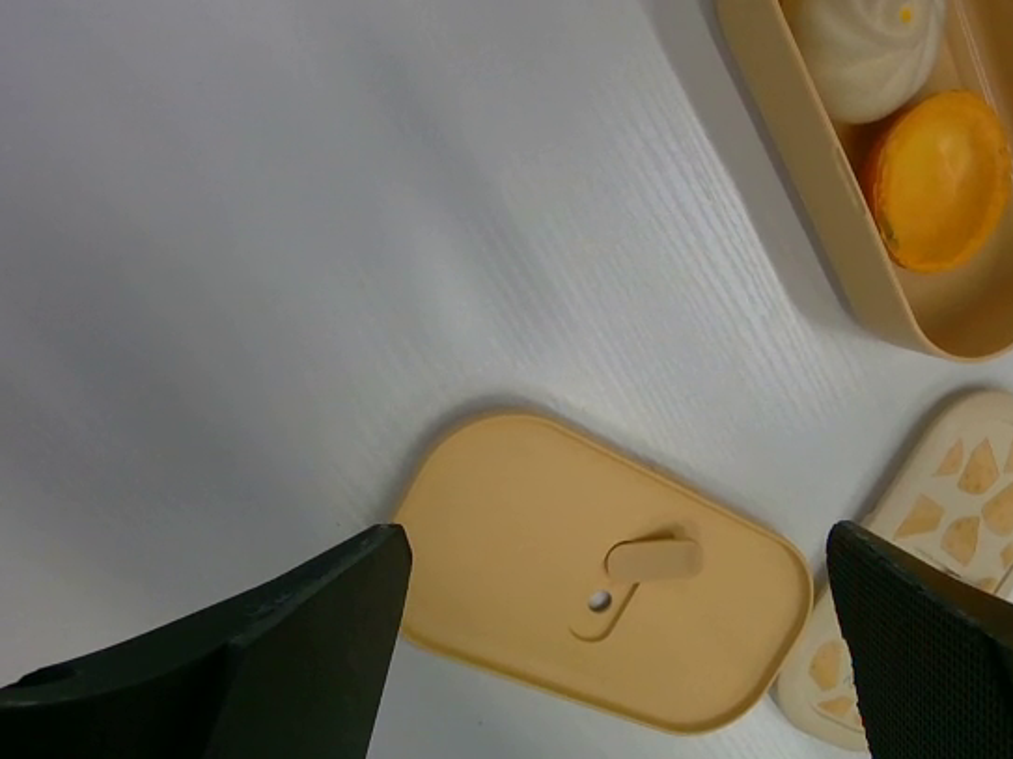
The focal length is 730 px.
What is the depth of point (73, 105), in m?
0.207
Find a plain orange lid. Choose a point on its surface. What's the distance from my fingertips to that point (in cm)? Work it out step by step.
Where the fingertips would meet: at (611, 542), depth ~ 14.9 cm
Plain orange lid: at (523, 541), depth ~ 28.1 cm
Forward = object depth - fingertip depth = 28.1 - 14.9 = 13.2 cm
Right of the fingertips ~ -3.3 cm
Down from the fingertips ~ 1.7 cm
Straight-line distance = sqrt(forward**2 + right**2 + down**2) = sqrt(13.2**2 + (-3.3)**2 + 1.7**2) = 13.7 cm
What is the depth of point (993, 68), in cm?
28.4
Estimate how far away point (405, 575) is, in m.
0.150
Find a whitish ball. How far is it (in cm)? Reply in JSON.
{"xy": [866, 47], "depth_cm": 23.6}
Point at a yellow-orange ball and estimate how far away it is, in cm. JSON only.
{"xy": [937, 178], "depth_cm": 26.9}
